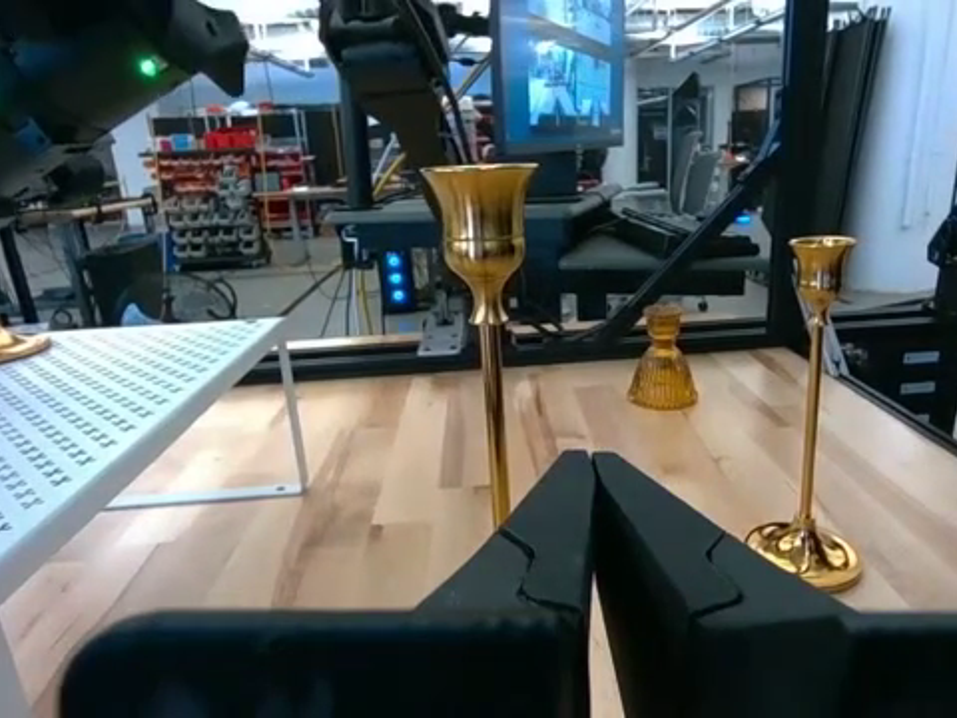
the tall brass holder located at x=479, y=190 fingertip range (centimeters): 9.8
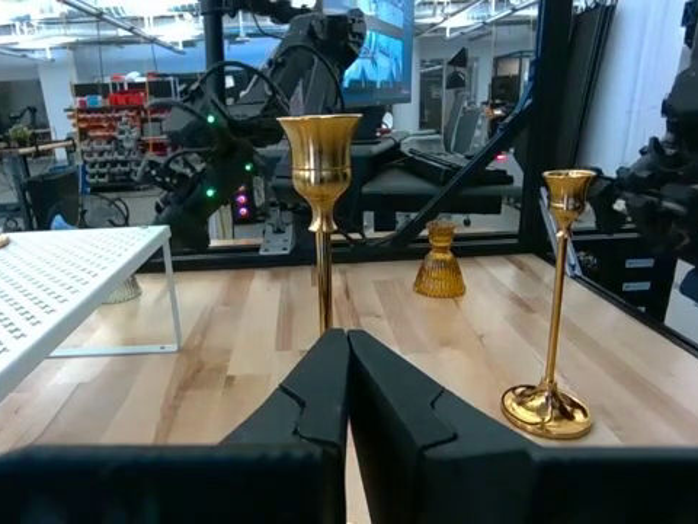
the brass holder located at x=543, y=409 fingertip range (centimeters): 33.8
